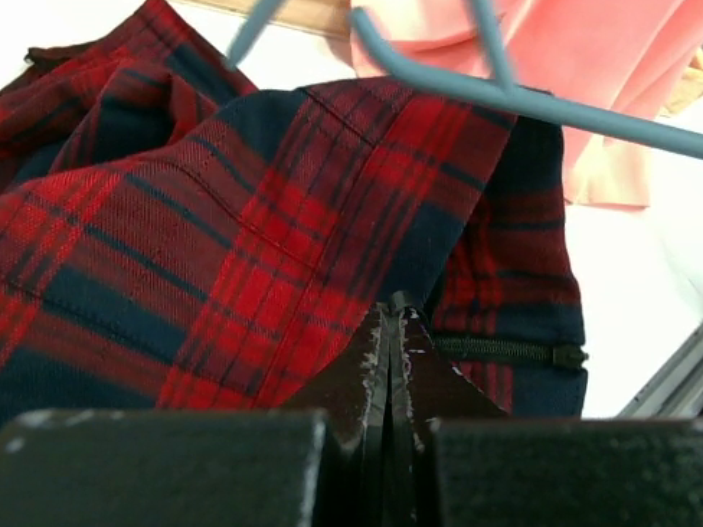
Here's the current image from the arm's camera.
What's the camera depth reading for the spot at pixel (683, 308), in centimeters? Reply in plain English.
That's 44.8 centimetres.
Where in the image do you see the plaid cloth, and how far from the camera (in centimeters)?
(219, 246), 19.4 centimetres
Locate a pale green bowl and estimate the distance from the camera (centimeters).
The camera can't see the pale green bowl from here.
